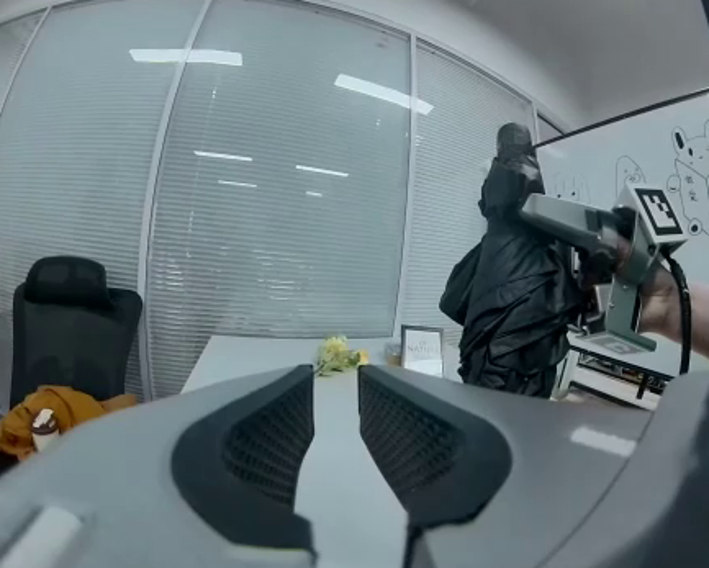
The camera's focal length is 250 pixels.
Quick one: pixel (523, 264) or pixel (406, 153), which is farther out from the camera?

Pixel (406, 153).

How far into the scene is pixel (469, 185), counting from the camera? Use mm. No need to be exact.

Roughly 1266 mm.

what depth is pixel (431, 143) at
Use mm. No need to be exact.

Roughly 1145 mm.

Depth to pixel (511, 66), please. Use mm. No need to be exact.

Roughly 1341 mm.

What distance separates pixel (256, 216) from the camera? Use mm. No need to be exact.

Roughly 917 mm.

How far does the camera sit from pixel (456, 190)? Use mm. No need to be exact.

Roughly 1236 mm.

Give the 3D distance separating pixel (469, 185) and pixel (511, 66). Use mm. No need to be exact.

Roughly 1309 mm.

